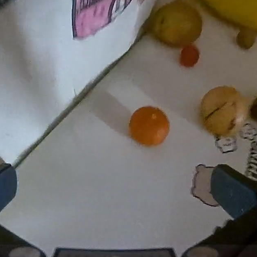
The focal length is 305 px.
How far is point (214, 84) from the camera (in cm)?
32.9
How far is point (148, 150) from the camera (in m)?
0.24
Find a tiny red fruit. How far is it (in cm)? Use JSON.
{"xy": [189, 55], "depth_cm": 33.4}
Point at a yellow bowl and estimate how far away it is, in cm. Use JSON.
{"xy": [246, 0], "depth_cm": 39.0}
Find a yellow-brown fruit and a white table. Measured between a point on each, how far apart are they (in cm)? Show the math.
Yellow-brown fruit: pixel (177, 24), depth: about 34.2 cm
White table: pixel (111, 177), depth: about 21.9 cm
Difference across the image: about 16.1 cm
Depth difference = 34.2 - 21.9 = 12.3 cm
Straight-line distance = sqrt(difference across the image^2 + depth difference^2) = sqrt(16.1^2 + 12.3^2) = 20.3 cm
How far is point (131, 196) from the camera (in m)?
0.21
